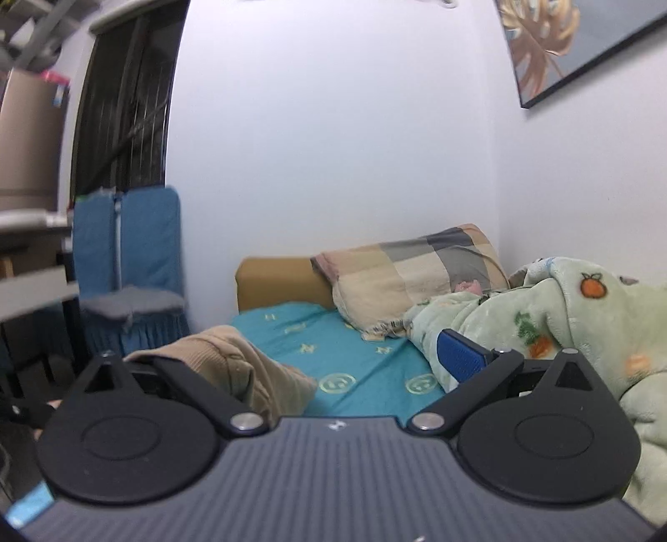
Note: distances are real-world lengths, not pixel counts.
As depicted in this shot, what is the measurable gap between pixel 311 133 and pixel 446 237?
69.8 cm

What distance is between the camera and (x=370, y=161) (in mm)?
1239

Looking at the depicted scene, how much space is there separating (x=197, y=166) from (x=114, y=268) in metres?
0.692

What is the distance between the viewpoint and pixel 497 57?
1011mm

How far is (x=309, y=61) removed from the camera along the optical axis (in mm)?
1199

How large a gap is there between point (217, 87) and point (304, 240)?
852mm

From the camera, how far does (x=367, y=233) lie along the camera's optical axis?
1.266 meters

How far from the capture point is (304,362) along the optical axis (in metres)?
0.692

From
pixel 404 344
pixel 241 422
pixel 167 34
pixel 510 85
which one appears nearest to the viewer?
pixel 241 422

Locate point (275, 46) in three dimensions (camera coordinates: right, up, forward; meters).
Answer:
(-0.296, 0.992, 1.193)

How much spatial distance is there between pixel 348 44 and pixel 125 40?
1.535 m

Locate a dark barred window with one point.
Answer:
(121,104)

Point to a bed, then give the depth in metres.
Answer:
[375,367], 0.666 metres

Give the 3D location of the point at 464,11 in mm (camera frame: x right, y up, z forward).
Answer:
(649, 1276, 1121)

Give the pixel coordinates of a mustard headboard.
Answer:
(279, 284)

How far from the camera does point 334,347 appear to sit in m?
0.783

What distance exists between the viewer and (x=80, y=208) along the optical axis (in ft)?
4.155

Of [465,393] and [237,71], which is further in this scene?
[237,71]

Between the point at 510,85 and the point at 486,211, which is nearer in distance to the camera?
the point at 510,85

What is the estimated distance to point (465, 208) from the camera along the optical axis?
4.081 ft
